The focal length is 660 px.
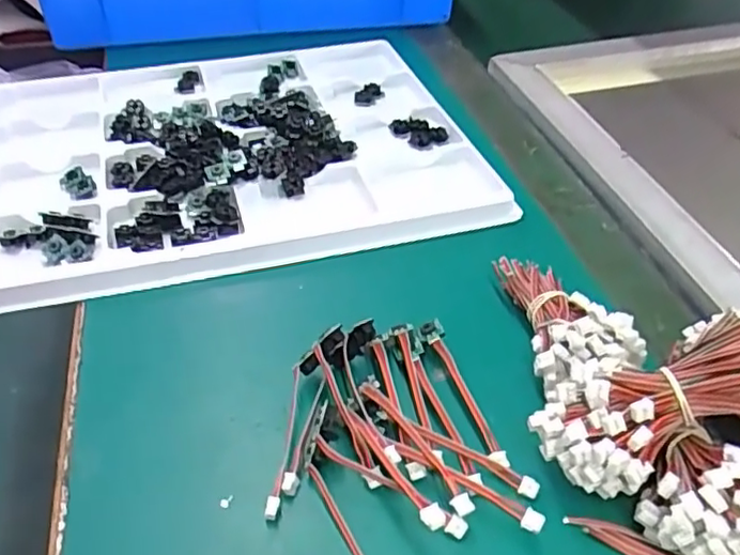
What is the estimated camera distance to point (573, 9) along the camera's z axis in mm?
948

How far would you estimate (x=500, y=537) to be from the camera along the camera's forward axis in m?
0.286

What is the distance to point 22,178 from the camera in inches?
18.33

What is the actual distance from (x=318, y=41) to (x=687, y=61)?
0.355 m

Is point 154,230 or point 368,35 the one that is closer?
point 154,230

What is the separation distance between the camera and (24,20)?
1.293 m

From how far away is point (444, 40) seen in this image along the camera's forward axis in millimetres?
699

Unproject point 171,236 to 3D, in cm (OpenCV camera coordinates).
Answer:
(-12.8, -2.6, 41.7)

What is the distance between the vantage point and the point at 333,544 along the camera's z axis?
0.279 metres

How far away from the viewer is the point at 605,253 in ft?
1.422

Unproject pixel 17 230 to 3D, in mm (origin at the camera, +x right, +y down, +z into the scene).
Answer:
(-232, -31, 420)

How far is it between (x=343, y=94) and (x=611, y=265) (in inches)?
11.03

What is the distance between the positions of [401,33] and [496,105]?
8.12 inches

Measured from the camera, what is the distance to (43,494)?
63.9 cm

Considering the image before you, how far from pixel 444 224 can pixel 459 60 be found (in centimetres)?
28.6

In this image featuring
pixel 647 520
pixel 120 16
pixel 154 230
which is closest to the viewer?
pixel 647 520

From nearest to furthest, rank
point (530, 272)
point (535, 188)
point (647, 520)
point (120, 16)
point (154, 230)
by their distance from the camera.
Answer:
1. point (647, 520)
2. point (530, 272)
3. point (154, 230)
4. point (535, 188)
5. point (120, 16)

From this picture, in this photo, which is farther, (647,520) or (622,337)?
(622,337)

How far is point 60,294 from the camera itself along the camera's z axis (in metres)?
0.377

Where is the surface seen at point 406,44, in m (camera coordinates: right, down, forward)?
(0.038, -0.247, 0.705)

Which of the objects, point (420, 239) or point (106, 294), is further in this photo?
point (420, 239)

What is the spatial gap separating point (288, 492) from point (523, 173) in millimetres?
313

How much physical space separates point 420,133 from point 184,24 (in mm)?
269
